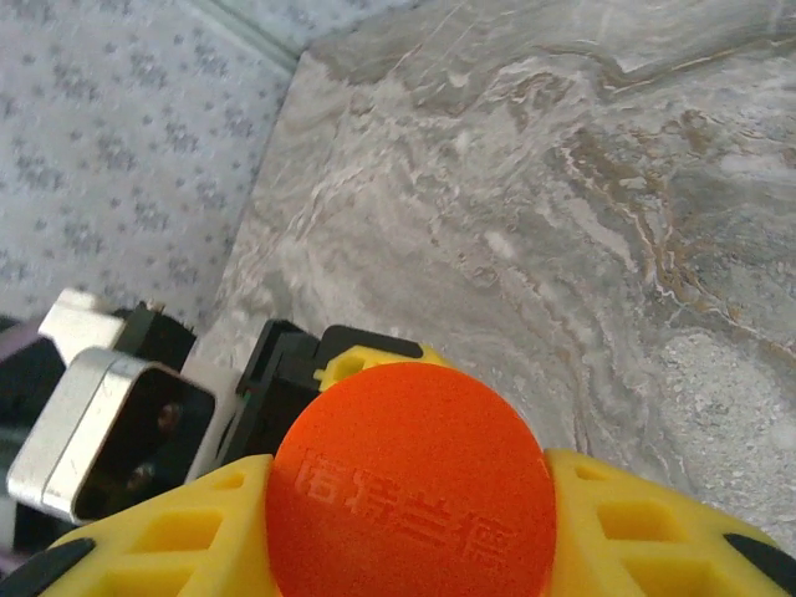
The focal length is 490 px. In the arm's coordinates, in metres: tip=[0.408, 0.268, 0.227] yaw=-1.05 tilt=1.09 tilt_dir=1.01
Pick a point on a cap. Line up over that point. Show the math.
Cap: pixel (411, 479)
Going straight down, the gripper lands at: (405, 482)
Gap right in the picture: about 0.011 m
Gap up in the picture: about -0.001 m
Picture right, in the arm's axes = (cos(yaw), sin(yaw)) = (cos(-1.05), sin(-1.05)) = (0.498, -0.867)
Picture up, in the arm's axes = (-sin(yaw), cos(yaw)) = (0.867, 0.498)
Move = gap right * picture right + gap up * picture up = 0.011 * (0.498, -0.867) + (-0.001) * (0.867, 0.498) = (0.005, -0.010) m
Goal = tip + move = (0.408, 0.268) + (0.005, -0.010) = (0.413, 0.258) m
Length of the move = sqrt(0.005^2 + (-0.010)^2) = 0.011 m
Already lined up (within 0.02 m)? 0.011 < 0.02, so yes
